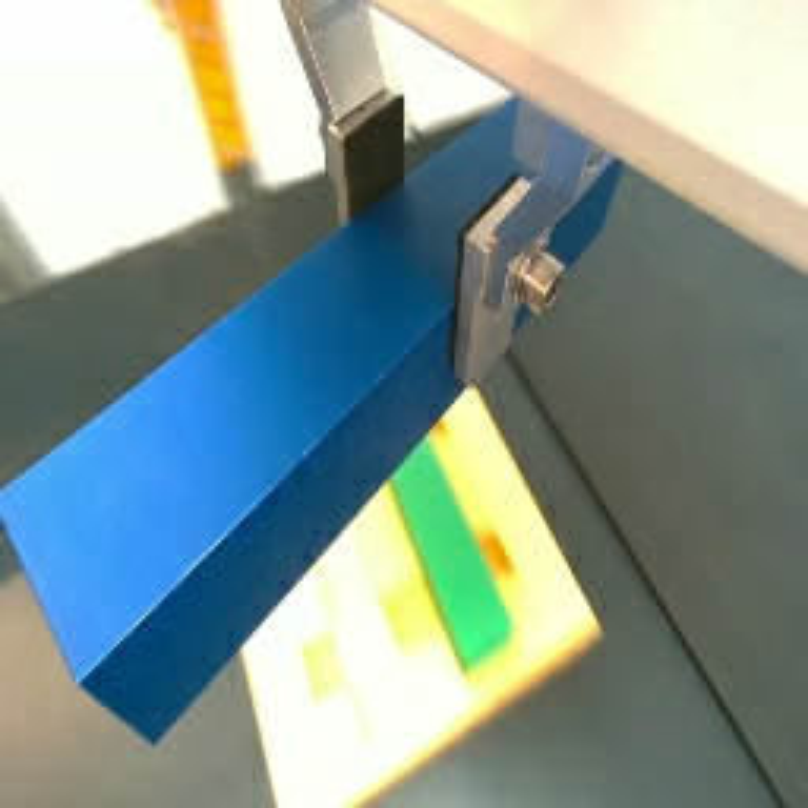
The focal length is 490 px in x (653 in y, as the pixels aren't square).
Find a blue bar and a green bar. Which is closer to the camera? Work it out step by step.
Blue bar: at (159, 538), depth ≈ 8.7 cm
Green bar: at (468, 604), depth ≈ 32.6 cm
Depths: 8.7 < 32.6
Closer to the camera: blue bar
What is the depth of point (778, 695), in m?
0.337
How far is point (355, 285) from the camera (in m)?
0.123
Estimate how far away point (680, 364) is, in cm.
39.4
